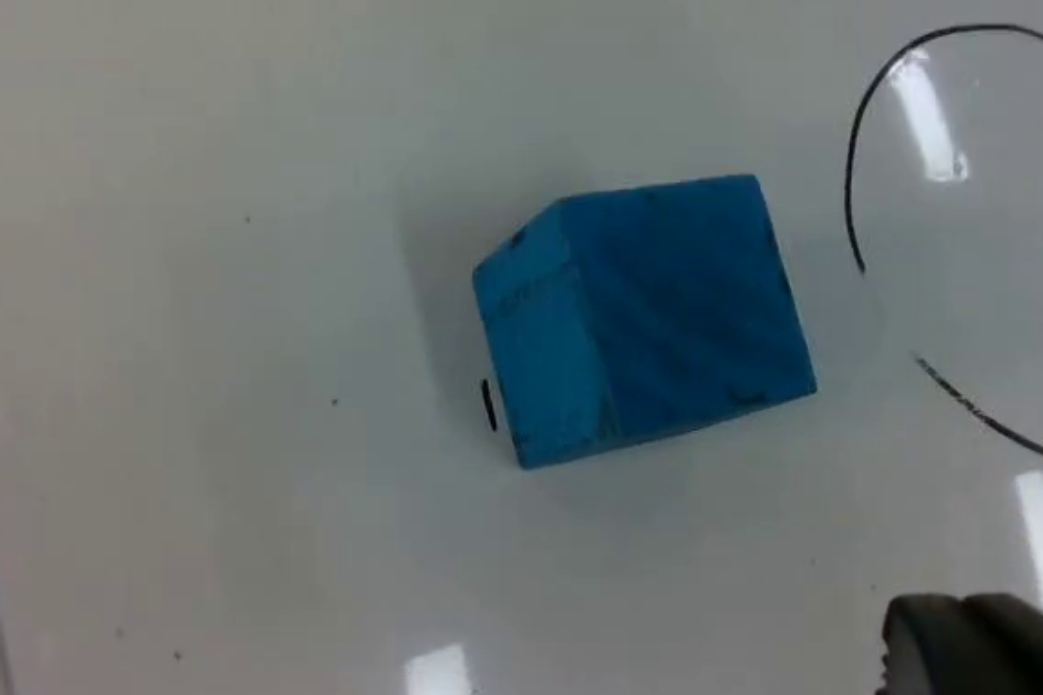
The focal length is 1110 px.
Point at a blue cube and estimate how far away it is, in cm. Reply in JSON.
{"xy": [644, 318], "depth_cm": 22.3}
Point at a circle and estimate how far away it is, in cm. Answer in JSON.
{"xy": [950, 241], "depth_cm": 33.0}
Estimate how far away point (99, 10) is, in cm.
25.0
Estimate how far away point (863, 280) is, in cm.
31.4
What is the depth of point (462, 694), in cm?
24.3
